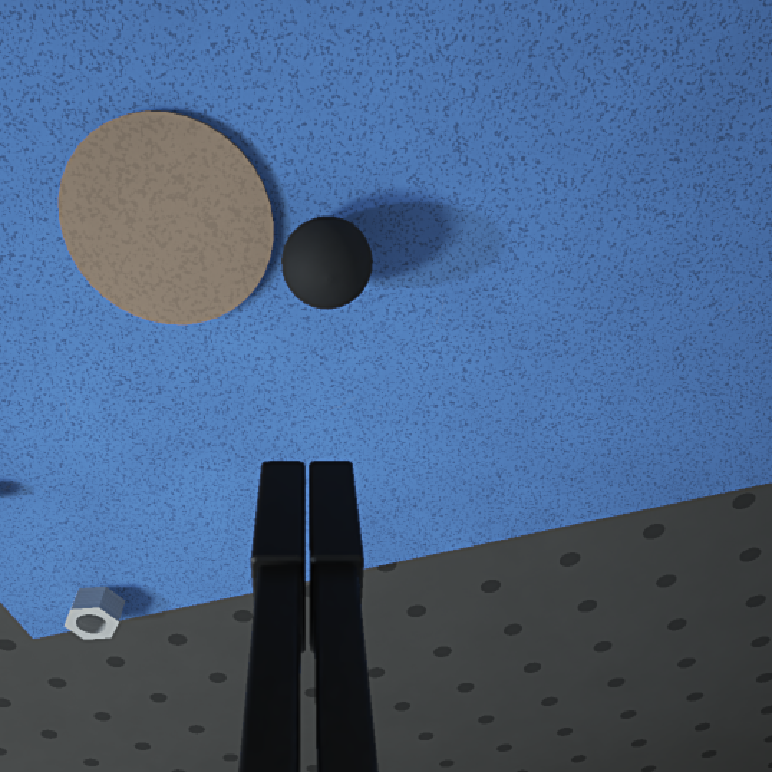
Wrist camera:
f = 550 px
Input: Is the ball less than 79 millimeters from the gripper's fingertips? Write 1 for yes and 0 for no.
Output: 0
Input: What side-to-side motion aligns the claw with the coaster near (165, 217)? A rough figure will do. Tell me briefly.
Output: Roughly 62 millimeters left for the coaster.
Input: What's the hand-relative offset to the nut? A rough figure will do. Tell me briefly.
Output: Estimate: 138 millimeters left, 230 millimeters down and 161 millimeters forward.
